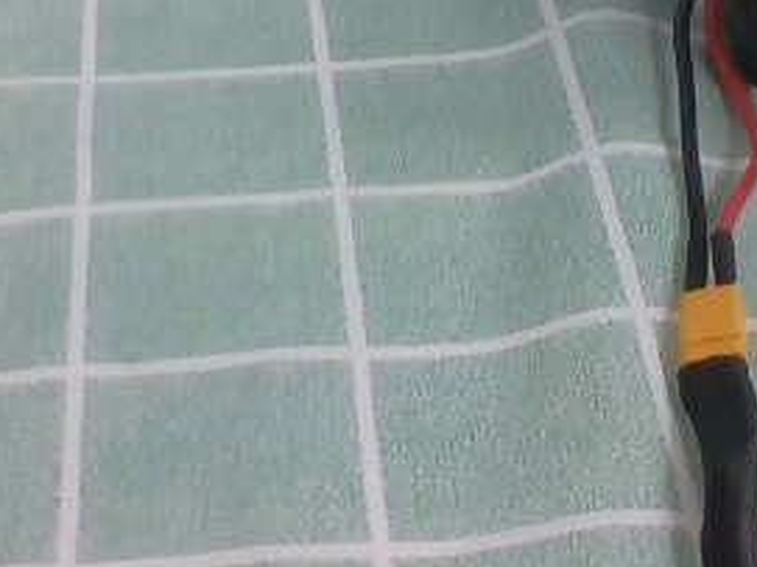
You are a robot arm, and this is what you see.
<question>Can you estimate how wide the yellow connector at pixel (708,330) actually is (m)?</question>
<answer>I'd estimate 0.011 metres.</answer>
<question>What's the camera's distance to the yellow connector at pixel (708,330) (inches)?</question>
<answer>It's about 11.1 inches away.</answer>
